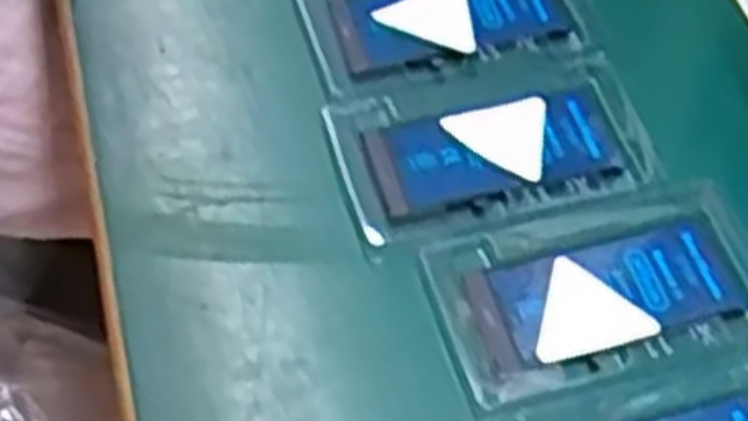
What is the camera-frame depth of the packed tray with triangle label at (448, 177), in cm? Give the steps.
Edge pixels: (341, 182), (636, 109)
True size across the view ≈ 12.5 cm
Size in the image = √((636 − 341)² + (182 − 109)²) = 304 px
Focal length ≈ 1280 px
Distance from the camera = focal length × true size ÷ size in the image = 1280 × 12.5 ÷ 304 = 52.6 cm
